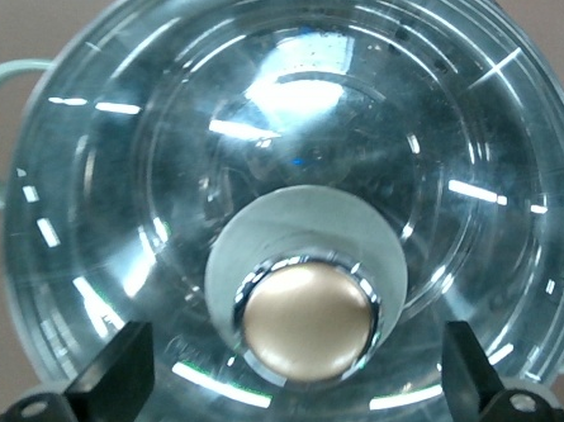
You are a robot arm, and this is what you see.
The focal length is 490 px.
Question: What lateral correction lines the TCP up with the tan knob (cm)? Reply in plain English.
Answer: 0.4 cm right.

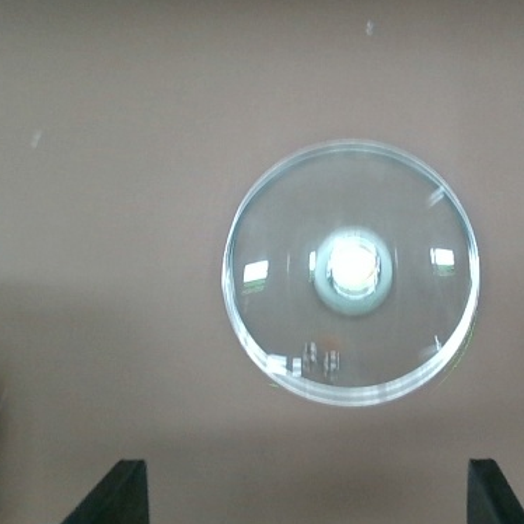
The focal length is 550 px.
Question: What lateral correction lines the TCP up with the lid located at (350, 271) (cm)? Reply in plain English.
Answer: 1.7 cm right.

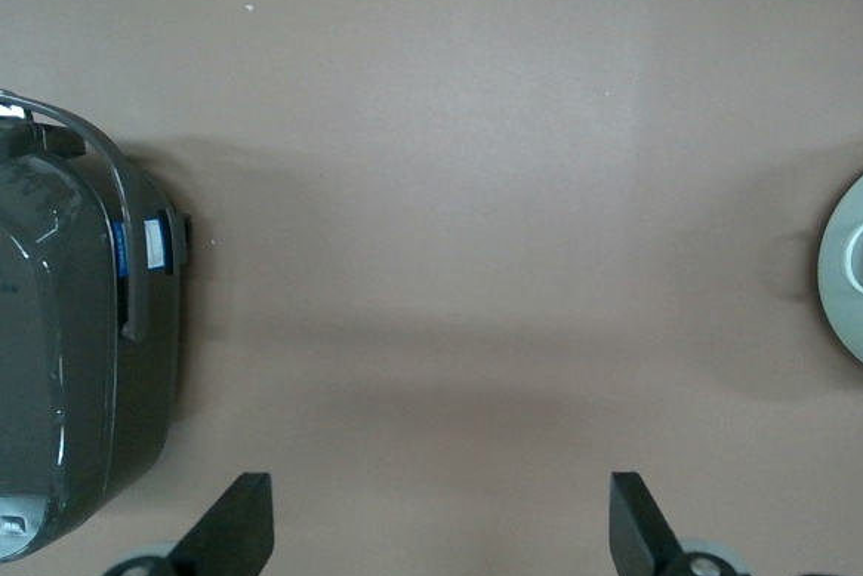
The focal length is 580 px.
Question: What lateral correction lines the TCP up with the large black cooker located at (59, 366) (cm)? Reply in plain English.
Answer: 31.1 cm left.

